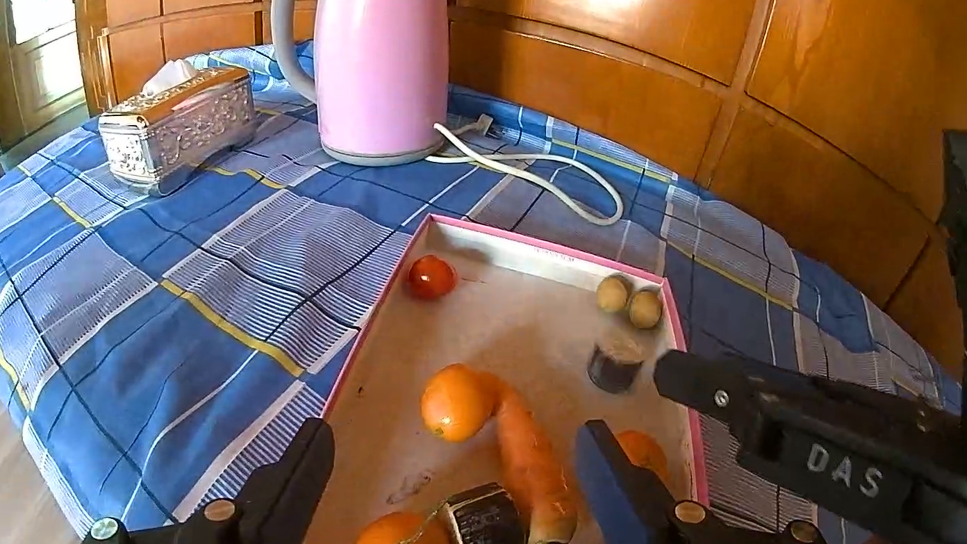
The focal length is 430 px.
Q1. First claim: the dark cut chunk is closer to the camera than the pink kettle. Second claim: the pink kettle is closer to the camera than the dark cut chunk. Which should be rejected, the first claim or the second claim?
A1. The second claim.

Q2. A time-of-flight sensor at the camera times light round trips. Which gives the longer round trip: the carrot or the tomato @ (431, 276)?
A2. The tomato.

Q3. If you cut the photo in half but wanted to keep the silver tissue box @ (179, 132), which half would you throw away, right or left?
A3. Right.

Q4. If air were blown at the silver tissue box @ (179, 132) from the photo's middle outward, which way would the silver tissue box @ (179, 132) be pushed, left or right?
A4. Left.

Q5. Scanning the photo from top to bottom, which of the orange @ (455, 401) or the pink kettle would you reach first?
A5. The pink kettle.

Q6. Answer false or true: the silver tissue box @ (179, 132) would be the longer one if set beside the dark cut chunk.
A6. True.

